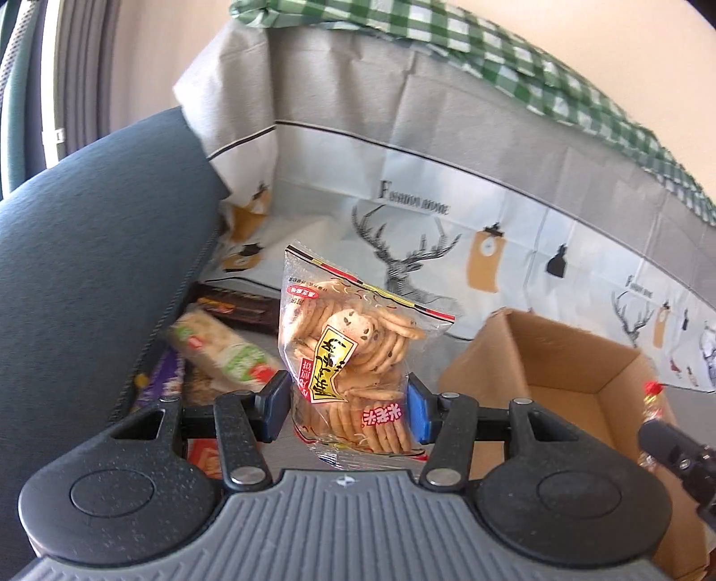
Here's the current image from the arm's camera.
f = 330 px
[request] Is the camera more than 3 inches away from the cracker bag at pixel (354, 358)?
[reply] Yes
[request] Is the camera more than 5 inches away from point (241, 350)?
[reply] Yes
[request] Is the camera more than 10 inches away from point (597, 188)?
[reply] Yes
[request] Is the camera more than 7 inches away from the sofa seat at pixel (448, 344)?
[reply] Yes
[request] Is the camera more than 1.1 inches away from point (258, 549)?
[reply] Yes
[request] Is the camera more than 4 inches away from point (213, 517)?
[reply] No
